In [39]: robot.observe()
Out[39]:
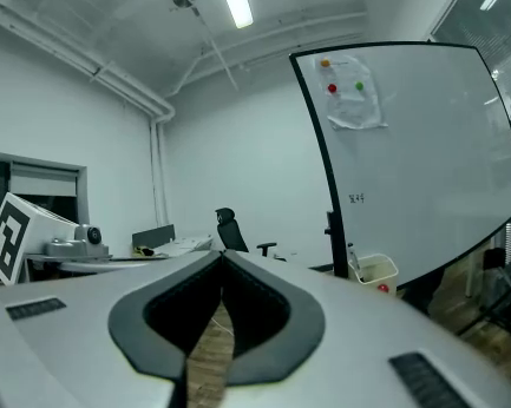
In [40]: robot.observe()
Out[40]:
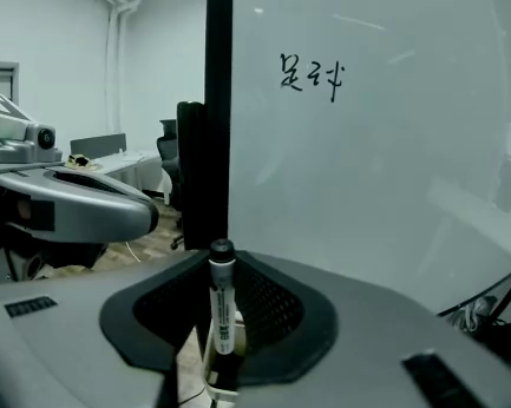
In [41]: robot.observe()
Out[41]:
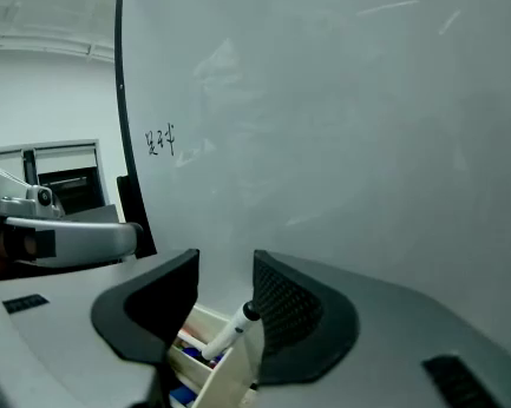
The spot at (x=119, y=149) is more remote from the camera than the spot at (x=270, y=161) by 1.59 m.
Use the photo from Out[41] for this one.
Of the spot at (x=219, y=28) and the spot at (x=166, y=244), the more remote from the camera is the spot at (x=166, y=244).
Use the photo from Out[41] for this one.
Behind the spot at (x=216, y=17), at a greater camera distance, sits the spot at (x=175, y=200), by 0.08 m.
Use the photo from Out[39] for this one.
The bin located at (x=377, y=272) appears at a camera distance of 0.50 m.
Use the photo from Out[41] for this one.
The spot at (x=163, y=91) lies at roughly 0.13 m from the camera.
